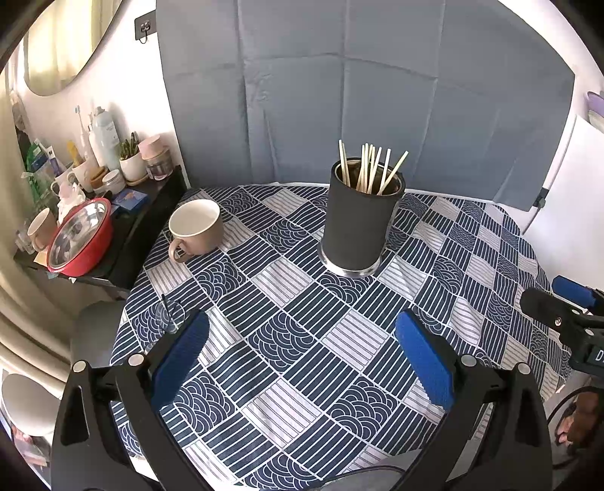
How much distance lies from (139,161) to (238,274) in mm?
377

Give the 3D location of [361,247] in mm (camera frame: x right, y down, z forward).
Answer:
(90, 1, 339)

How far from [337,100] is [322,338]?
43.9 cm

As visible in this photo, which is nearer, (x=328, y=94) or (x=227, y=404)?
(x=227, y=404)

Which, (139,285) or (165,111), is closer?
(139,285)

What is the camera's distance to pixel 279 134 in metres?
0.46

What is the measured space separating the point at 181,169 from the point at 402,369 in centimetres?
63.7

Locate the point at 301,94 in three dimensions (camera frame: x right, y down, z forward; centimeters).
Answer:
(-0.1, -30.4, 39.5)

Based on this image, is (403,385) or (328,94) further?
(328,94)

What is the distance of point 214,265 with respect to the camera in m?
0.39

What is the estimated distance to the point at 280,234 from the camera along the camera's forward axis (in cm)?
45.1

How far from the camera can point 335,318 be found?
332mm

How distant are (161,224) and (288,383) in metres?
0.42

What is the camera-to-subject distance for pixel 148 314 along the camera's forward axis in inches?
12.45

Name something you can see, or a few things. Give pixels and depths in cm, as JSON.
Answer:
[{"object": "dark cylindrical holder", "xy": [357, 223], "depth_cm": 30.8}, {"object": "worktop", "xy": [340, 340], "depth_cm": 30.9}]

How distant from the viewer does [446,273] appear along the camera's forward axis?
0.39m

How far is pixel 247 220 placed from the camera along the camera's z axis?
1.554ft

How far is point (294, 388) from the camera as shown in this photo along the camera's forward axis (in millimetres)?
262
